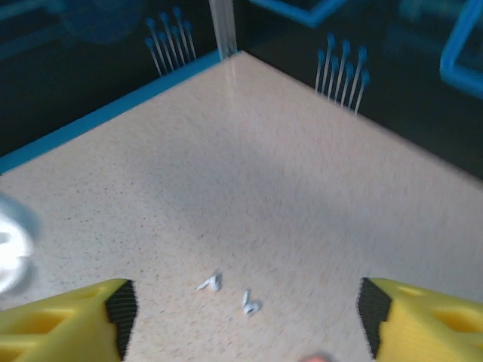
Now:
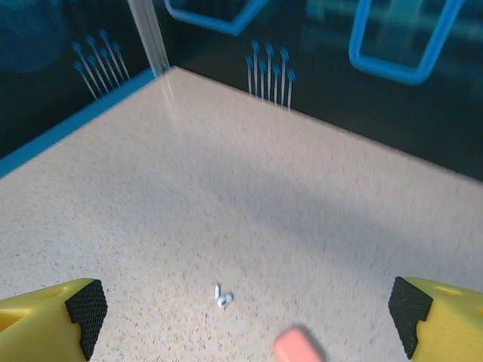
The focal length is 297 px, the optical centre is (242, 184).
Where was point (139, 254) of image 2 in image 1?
[176, 241]
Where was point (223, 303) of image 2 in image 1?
[249, 311]
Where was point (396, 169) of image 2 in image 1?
[470, 202]
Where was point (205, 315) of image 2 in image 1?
[229, 319]
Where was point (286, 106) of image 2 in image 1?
[353, 110]
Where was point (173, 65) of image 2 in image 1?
[240, 49]
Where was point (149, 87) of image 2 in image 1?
[213, 70]
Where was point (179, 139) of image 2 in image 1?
[234, 129]
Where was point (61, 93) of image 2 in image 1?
[129, 67]
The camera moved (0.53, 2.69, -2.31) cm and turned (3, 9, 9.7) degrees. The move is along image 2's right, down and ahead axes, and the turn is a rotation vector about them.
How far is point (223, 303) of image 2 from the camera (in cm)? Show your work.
Same point in image 1: (249, 311)
Lens distortion: small
With the camera's turn undone = (249, 311) rotated by (-3, -9, -9.7) degrees = (225, 331)
Parallax in y = 331 − 303 = 28 px
Pixels from centre = 331 − 184 = 147 px
Depth = (focal length × move down − pixels from centre × move ahead) / parallax = (297 × 2.69 − 147 × (-2.31)) / 28 = (798.93 − (-339.57)) / 28 = 1138.5 / 28 = 40.7 cm
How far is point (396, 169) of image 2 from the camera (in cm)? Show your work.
Same point in image 1: (470, 202)
Lens distortion: small
With the camera's turn undone = (470, 202) rotated by (-3, -9, -9.7) degrees = (405, 184)
Parallax in y = 184 − 169 = 15 px
Pixels from centre = 184 − 184 = 0 px
Depth = (focal length × move down − pixels from centre × move ahead) / parallax = (297 × 2.69 − 0 × (-2.31)) / 15 = (798.93 − 0) / 15 = 798.93 / 15 = 53.3 cm
